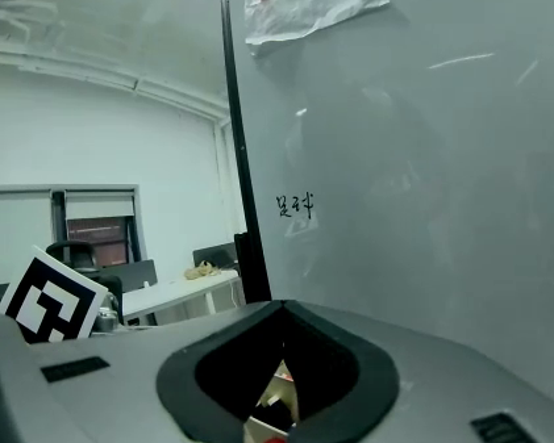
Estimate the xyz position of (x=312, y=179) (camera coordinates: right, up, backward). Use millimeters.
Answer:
(39, 46, -211)

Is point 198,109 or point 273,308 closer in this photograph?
point 273,308

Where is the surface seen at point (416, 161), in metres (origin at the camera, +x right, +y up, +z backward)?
(0.126, 0.053, -0.152)

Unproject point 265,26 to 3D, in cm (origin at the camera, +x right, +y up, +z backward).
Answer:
(-2.0, 28.7, -21.9)

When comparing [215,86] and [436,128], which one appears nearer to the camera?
[436,128]

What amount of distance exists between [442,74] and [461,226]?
14.3cm

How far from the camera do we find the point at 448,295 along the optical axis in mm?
146

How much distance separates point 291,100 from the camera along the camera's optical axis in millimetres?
213

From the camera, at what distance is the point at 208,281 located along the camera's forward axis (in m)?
1.742

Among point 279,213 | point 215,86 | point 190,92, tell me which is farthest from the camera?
point 215,86

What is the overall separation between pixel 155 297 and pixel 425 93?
5.966ft

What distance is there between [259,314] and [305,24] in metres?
0.315

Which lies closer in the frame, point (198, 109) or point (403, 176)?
point (403, 176)

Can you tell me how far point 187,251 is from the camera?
2.182m

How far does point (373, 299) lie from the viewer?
0.188 meters

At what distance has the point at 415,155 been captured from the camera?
152mm

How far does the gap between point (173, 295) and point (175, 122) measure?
2024 millimetres

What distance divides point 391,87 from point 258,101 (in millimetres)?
165

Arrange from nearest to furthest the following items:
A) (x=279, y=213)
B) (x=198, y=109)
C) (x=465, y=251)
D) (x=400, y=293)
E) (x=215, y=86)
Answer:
(x=465, y=251) → (x=400, y=293) → (x=279, y=213) → (x=198, y=109) → (x=215, y=86)

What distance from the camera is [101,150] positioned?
1575 mm

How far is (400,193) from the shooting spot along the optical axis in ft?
0.537

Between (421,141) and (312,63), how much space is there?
0.152m

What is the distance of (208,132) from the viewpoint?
2.545 meters
